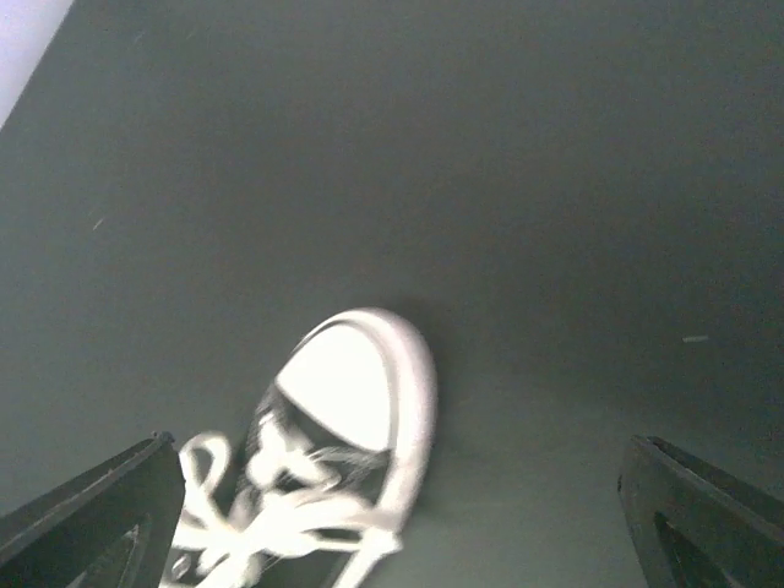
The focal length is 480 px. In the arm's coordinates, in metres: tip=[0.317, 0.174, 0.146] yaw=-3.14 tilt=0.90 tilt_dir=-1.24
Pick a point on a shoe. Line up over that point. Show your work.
Shoe: pixel (327, 468)
Going straight down, the gripper lands at: (514, 478)
Gap right in the image ≈ -0.077 m
Gap up in the image ≈ 0.003 m
Image right, in the arm's axes = (cos(yaw), sin(yaw)) = (cos(-3.14), sin(-3.14)) = (-1.000, -0.002)
Image up, in the arm's axes = (-sin(yaw), cos(yaw)) = (0.002, -1.000)
Move = gap right * image right + gap up * image up = -0.077 * (-1.000, -0.002) + 0.003 * (0.002, -1.000) = (0.077, -0.003) m
Goal = tip + move = (0.317, 0.174) + (0.077, -0.003) = (0.394, 0.171) m
Length of the move = sqrt(0.077^2 + (-0.003)^2) = 0.077 m
Lined up before the move (within 0.02 m)? 0.077 >= 0.02, so no
